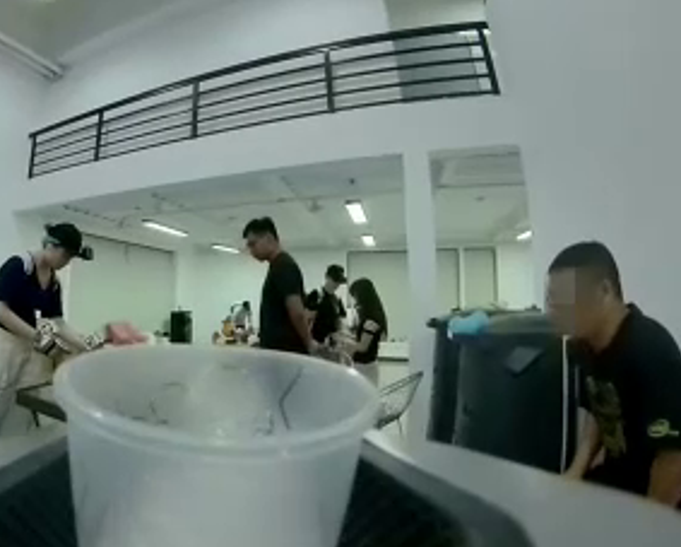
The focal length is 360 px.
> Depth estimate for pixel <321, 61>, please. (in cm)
340.8 centimeters
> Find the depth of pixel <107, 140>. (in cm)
377.6 centimeters
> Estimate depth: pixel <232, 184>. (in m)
3.732 meters
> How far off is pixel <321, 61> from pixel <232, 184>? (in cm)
159.7 centimeters
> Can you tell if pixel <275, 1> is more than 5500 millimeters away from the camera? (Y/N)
N
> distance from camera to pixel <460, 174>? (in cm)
377.4 centimeters
